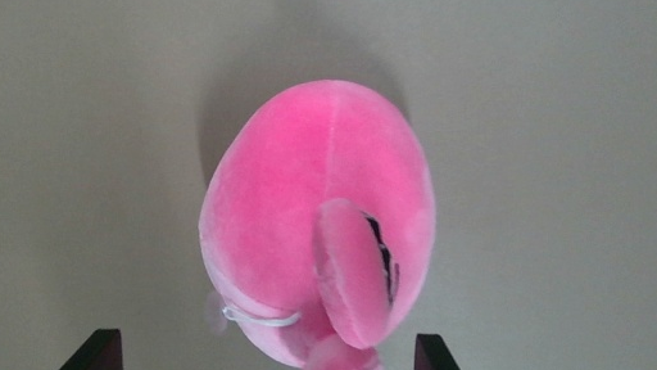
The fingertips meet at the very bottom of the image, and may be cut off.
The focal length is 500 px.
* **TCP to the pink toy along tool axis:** 1.6 inches
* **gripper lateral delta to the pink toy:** right by 1.1 inches
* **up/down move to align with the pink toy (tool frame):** up by 1.1 inches
